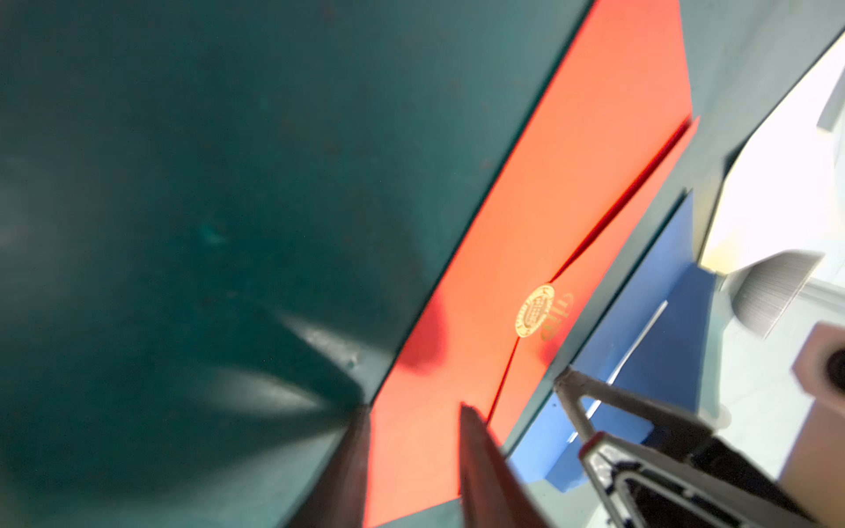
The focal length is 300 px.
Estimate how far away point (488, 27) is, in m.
0.07
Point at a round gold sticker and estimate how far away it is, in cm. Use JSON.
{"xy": [535, 309], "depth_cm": 13.1}
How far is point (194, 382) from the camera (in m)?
0.06
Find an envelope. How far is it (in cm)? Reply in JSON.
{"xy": [603, 141], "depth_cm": 11.0}
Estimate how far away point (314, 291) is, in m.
0.07
